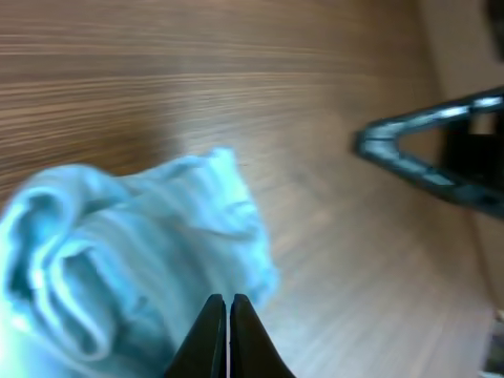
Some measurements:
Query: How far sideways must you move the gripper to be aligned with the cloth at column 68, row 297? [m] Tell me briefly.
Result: 0.060 m left, roughly.
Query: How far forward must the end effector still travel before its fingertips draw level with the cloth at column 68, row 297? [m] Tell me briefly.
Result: 0.025 m from the fingertips.
